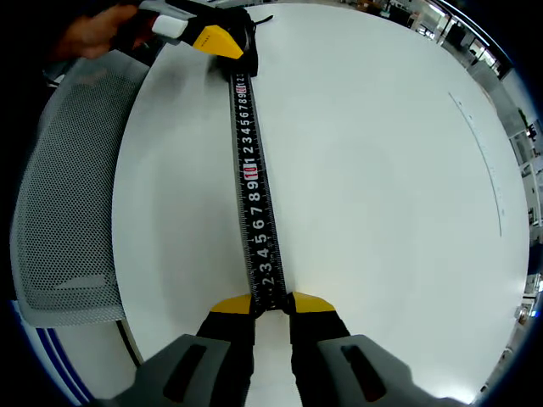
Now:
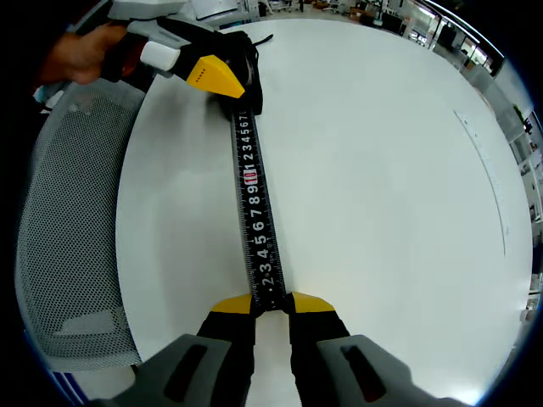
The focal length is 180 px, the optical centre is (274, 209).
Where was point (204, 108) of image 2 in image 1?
[205, 76]
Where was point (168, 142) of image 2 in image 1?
[170, 102]
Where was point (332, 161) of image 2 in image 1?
[318, 113]
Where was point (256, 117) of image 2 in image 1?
[253, 81]
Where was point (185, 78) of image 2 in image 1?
[191, 43]
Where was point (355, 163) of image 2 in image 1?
[341, 115]
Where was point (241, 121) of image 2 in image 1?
[237, 79]
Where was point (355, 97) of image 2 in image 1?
[345, 66]
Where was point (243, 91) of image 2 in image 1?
[241, 53]
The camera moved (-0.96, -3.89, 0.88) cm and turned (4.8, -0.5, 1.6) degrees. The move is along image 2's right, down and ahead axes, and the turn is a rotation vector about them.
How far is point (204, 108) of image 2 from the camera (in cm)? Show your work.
Same point in image 1: (205, 76)
Lens distortion: too large to triangulate
Estimated depth ~ 18.2 cm
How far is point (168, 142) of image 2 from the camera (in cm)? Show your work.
Same point in image 1: (170, 102)
Lens distortion: too large to triangulate
Estimated depth ~ 17.2 cm
